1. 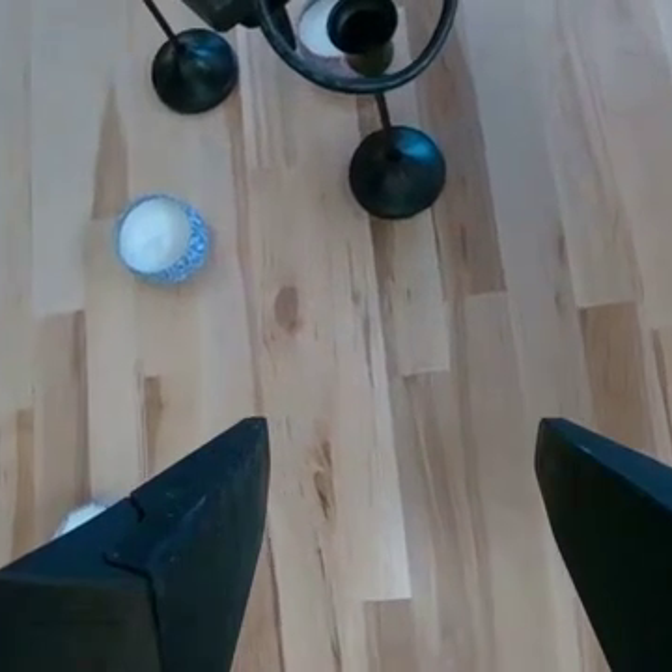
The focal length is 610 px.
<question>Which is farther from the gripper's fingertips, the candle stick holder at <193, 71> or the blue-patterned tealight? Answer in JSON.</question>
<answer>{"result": "candle stick holder"}</answer>
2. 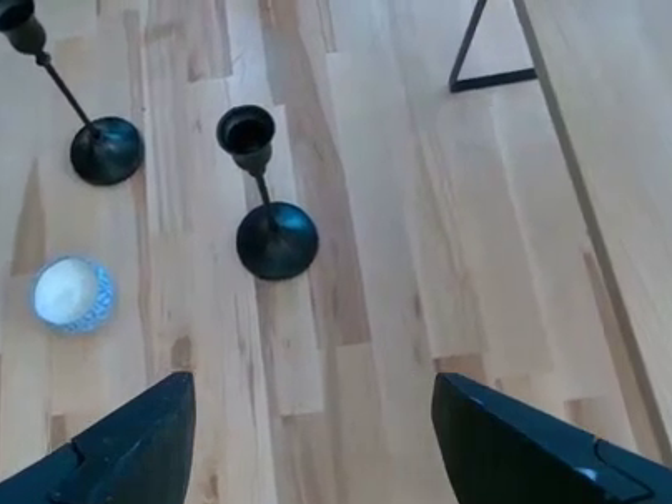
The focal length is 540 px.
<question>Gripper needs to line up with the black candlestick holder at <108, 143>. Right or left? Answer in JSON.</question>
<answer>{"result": "left"}</answer>
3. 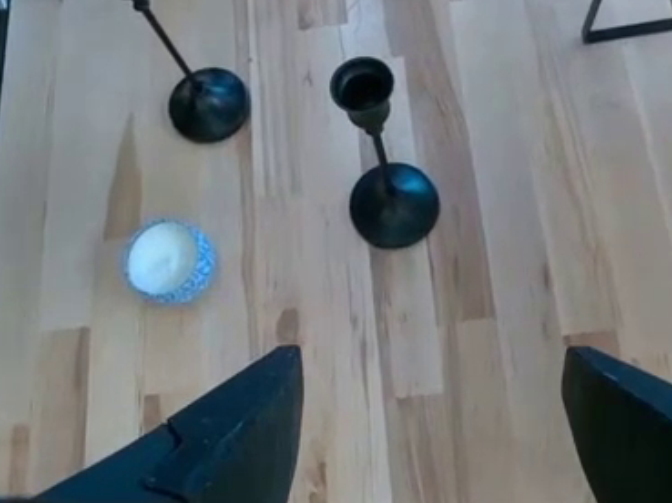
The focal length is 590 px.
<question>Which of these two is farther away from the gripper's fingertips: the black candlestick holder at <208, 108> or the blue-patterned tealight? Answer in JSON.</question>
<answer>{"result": "black candlestick holder"}</answer>
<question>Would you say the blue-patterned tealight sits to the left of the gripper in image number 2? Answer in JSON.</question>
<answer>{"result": true}</answer>
